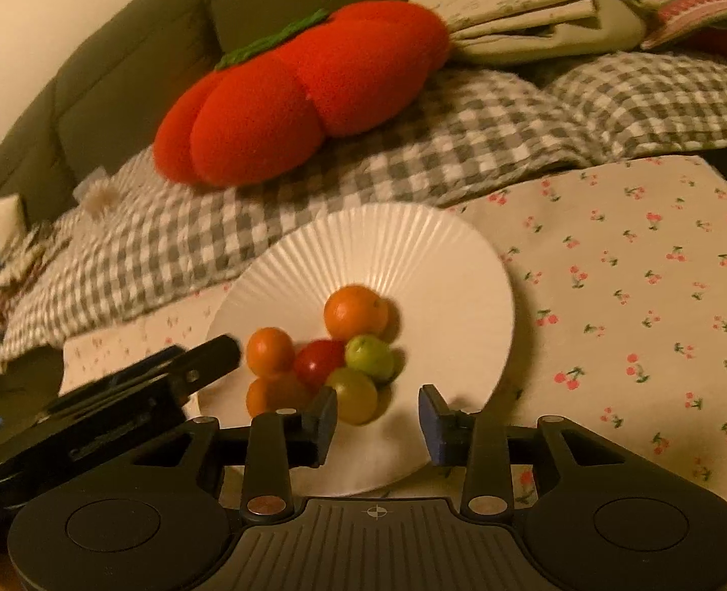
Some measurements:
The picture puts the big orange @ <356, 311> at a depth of 23.4 centimeters.
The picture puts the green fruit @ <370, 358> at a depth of 21.5 centimeters.
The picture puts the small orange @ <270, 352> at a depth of 23.3 centimeters.
